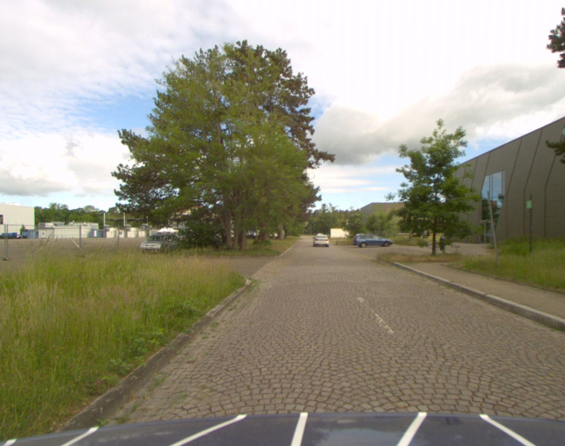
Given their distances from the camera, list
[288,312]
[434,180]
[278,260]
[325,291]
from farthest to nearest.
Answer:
[278,260], [434,180], [325,291], [288,312]

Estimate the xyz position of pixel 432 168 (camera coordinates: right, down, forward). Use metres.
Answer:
(8.54, -3.10, 19.52)

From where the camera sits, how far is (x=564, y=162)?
12.7 metres

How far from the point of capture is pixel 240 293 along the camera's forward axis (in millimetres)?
9799

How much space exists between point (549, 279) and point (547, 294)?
1.65 meters

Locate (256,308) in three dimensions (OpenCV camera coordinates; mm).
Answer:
(-583, 1984, 8117)

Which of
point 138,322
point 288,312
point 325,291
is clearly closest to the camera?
point 138,322

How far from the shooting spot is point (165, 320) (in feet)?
19.1

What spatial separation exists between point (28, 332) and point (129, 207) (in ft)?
87.1

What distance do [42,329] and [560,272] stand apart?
1261 centimetres

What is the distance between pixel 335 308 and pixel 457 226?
1362 cm

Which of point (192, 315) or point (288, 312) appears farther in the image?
point (288, 312)

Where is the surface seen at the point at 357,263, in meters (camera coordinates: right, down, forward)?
(4.06, 2.19, 18.44)

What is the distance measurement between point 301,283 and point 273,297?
2.15m

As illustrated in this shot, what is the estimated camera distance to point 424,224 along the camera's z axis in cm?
1784

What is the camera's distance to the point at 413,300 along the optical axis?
333 inches

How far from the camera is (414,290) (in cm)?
1005

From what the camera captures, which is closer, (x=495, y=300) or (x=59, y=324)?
(x=59, y=324)

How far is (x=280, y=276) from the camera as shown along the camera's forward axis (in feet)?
44.5

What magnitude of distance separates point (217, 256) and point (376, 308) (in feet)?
53.8

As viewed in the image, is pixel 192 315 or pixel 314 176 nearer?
pixel 192 315

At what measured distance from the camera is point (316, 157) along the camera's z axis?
3487 centimetres

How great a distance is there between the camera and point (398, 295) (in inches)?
359
